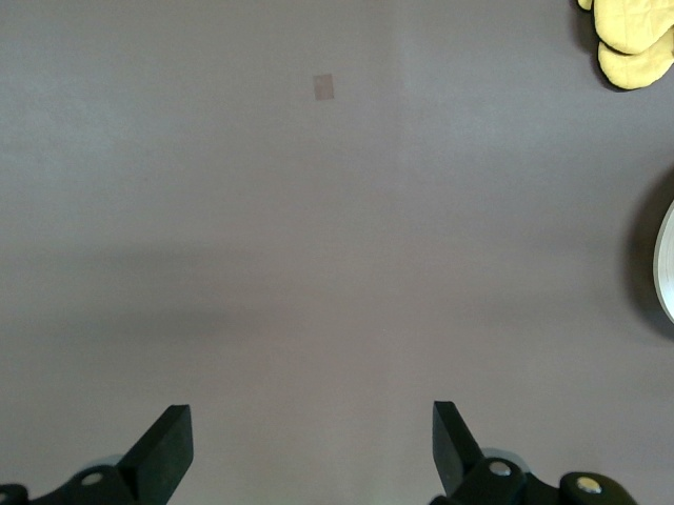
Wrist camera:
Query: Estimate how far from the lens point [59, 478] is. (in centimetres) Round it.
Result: Approximately 58 cm.
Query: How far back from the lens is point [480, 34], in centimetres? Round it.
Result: Approximately 50 cm.
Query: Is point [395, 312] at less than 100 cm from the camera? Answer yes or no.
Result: Yes.
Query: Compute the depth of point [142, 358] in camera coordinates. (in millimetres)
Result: Approximately 557 mm.
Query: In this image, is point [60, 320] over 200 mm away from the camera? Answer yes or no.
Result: Yes.
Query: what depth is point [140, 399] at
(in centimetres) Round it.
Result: Approximately 57 cm.
